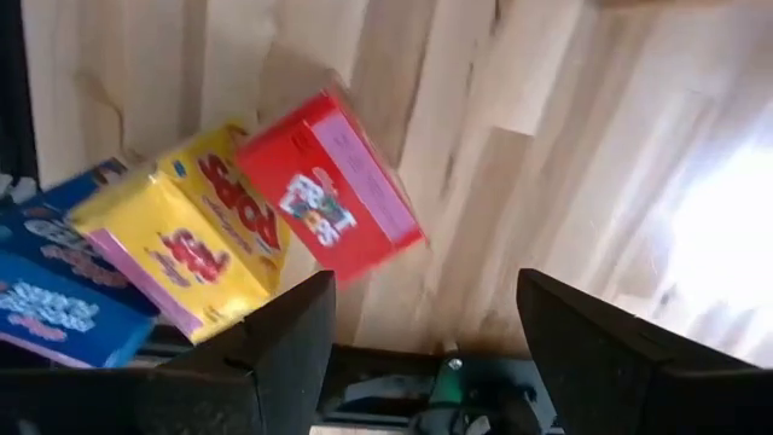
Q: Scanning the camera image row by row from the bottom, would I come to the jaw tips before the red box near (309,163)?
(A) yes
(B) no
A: A
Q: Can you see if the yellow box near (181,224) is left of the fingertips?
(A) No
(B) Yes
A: B
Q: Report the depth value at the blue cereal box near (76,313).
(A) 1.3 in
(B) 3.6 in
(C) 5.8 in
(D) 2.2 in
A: C
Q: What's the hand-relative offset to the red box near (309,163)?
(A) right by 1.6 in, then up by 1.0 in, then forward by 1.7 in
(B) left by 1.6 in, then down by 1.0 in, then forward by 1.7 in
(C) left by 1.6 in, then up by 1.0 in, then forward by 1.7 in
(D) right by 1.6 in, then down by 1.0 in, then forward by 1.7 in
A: C
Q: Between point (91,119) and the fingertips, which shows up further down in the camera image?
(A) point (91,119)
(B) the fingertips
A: B
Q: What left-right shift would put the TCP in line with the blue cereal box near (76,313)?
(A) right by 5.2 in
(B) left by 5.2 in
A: B
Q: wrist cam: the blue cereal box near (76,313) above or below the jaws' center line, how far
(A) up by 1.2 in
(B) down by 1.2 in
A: B
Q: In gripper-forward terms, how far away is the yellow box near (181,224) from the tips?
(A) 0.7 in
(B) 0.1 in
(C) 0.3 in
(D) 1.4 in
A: D
